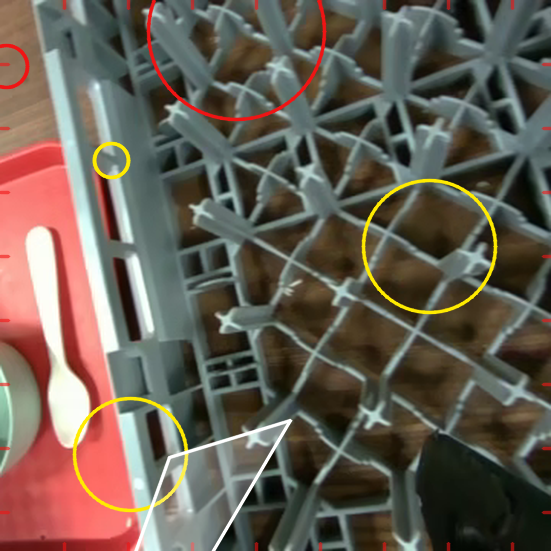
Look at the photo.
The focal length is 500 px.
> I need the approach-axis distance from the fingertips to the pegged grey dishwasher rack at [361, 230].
approximately 207 millimeters
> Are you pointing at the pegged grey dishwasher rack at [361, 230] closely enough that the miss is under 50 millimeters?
no
